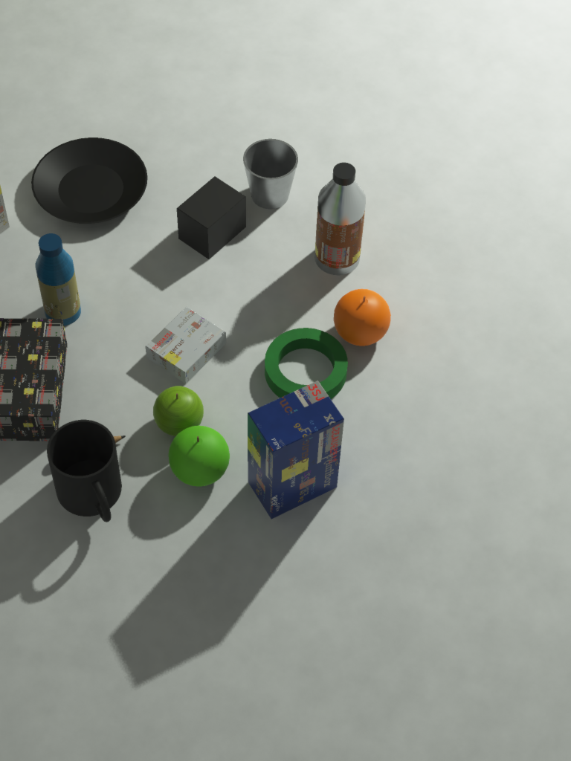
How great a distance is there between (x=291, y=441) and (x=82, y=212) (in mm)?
593

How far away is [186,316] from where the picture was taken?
1861 millimetres

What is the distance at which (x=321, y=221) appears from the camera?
6.124 ft

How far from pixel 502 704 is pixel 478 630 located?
94 millimetres

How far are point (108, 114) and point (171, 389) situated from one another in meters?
0.562

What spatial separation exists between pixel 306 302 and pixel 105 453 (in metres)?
0.373

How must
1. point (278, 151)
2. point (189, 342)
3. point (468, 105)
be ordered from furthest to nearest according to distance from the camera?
point (468, 105), point (278, 151), point (189, 342)

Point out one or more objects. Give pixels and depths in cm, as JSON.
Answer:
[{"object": "mug", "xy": [85, 458], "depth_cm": 175.4}, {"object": "plate", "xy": [89, 180], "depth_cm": 202.6}]

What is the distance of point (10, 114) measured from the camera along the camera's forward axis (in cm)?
210.5

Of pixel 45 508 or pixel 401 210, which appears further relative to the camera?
pixel 401 210

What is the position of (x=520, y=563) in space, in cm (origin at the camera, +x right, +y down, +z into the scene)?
(29.1, 22.7, 169.4)

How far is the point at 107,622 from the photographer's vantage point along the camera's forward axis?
1.638m

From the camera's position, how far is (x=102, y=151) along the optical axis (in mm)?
2047

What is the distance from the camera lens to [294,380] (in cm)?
184.0

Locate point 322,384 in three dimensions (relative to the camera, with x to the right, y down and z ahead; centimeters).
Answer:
(4.9, 0.5, 180.8)

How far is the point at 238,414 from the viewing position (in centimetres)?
180.7

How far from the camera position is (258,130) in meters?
2.097

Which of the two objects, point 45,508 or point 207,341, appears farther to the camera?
point 207,341
